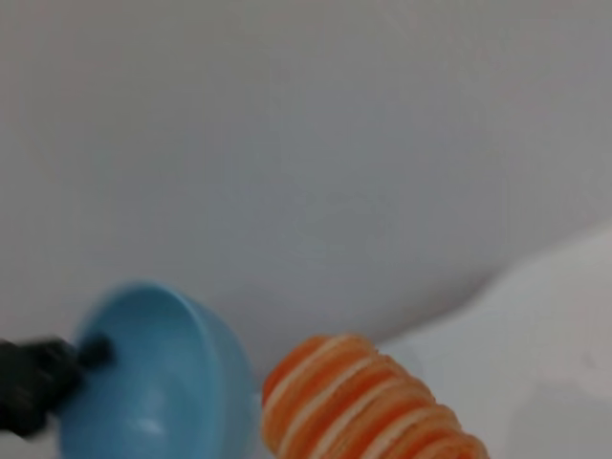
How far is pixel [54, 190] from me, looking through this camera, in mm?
454 mm

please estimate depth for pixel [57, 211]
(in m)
0.47 m

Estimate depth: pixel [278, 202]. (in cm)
46 cm

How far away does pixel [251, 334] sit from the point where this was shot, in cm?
57 cm

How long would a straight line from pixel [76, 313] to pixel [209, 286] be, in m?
0.14 m

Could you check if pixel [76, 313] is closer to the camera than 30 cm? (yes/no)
no

